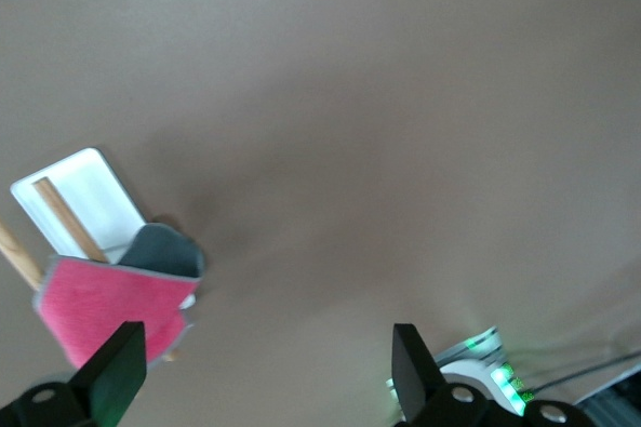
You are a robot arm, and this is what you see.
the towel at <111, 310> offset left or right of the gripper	left: 0.173 metres
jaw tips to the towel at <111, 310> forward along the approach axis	0.236 metres
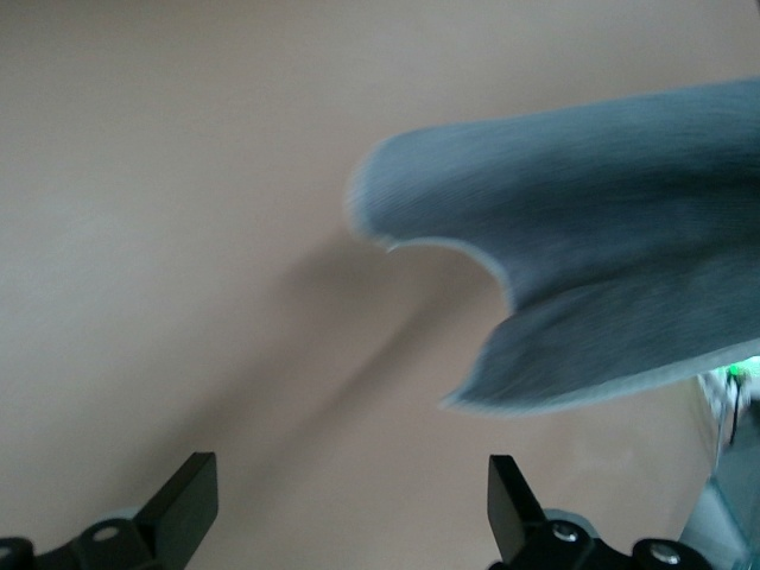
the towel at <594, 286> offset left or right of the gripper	right: 0.129 metres
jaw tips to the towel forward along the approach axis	0.101 metres
